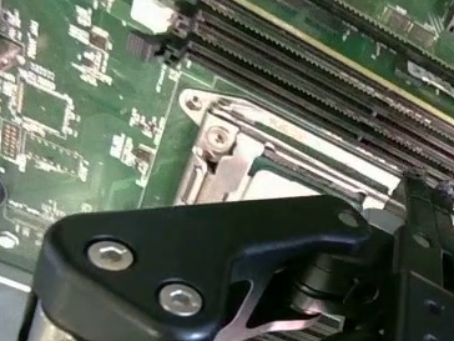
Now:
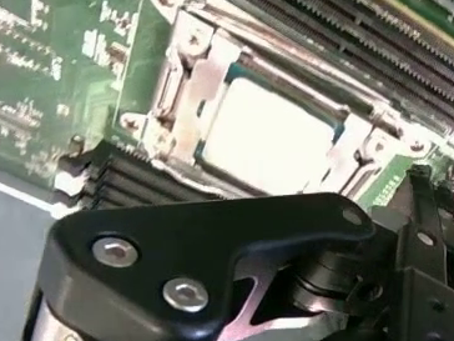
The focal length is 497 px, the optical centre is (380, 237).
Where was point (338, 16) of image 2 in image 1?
[354, 110]
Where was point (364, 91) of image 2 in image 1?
[380, 174]
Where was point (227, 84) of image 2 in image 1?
[250, 176]
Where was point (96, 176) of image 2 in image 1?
hidden
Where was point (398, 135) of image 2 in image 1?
hidden
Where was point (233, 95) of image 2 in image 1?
[256, 186]
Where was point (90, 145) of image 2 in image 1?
hidden
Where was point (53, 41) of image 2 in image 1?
[82, 147]
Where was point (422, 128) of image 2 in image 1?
hidden
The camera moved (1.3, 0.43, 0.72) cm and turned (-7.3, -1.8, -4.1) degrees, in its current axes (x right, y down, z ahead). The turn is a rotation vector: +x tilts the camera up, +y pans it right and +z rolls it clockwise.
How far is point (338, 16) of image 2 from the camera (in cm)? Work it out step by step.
Match in image 1: (354, 110)
Lens distortion: small
Corrected for the turn = (354, 110) rotated by (7.3, 1.8, 4.1) degrees = (381, 39)
Parallax in x = 381 - 338 = 43 px
Pixels from centre = 381 - 380 = 1 px
Depth = (focal length × move right - pixels from centre × move ahead) / parallax = (497 × 1.3 - 1 × 0.72) / 43 = (646.1 - 0.72) / 43 = 645.38 / 43 = 15.0 cm
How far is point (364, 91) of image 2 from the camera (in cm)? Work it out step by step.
Match in image 1: (380, 174)
Lens distortion: small
Corrected for the turn = (380, 174) rotated by (7.3, 1.8, 4.1) degrees = (403, 109)
Parallax in x = 403 - 364 = 39 px
Pixels from centre = 403 - 380 = 23 px
Depth = (focal length × move right - pixels from centre × move ahead) / parallax = (497 × 1.3 - 23 × 0.72) / 39 = (646.1 - 16.56) / 39 = 629.54 / 39 = 16.1 cm
